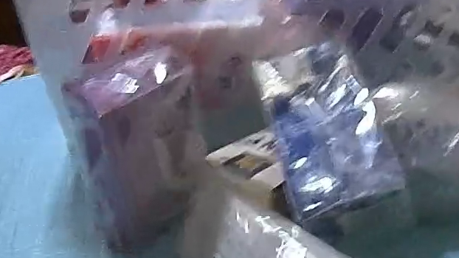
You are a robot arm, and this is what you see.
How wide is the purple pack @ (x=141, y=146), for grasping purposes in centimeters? 4.2 cm
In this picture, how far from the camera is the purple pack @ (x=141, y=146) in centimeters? 17.6 cm
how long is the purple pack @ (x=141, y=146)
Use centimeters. 6.1 cm
